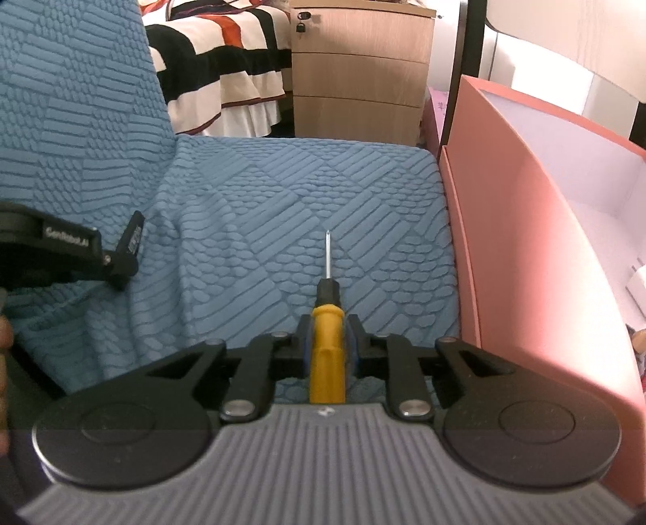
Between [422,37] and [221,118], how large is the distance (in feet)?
1.912

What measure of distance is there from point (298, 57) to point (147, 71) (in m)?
0.582

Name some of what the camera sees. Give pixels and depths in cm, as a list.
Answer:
- pink open box (525, 250): 11.8 cm
- yellow-handled screwdriver (327, 347): 12.4 cm
- striped bed cover (226, 69): 54.6 cm
- wooden drawer cabinet (359, 69): 75.6 cm

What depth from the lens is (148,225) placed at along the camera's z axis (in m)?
0.262

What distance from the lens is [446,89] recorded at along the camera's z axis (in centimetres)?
108.4

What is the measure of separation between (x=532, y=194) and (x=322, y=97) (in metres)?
0.863

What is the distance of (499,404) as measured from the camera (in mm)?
52

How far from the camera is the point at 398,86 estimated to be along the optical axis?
30.48 inches

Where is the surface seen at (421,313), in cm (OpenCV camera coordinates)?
(6.1, 4.2, 19.4)

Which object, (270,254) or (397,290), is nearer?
(397,290)

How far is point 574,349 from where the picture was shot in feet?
0.227

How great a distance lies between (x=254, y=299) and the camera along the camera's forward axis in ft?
0.672

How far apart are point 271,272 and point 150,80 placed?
1.076ft

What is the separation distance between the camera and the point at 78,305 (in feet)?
0.628

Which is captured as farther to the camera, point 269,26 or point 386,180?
point 269,26

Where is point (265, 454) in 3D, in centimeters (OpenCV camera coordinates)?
(-1.2, 3.6, 4.3)

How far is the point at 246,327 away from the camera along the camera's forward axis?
0.620ft

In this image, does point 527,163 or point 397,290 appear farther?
point 397,290
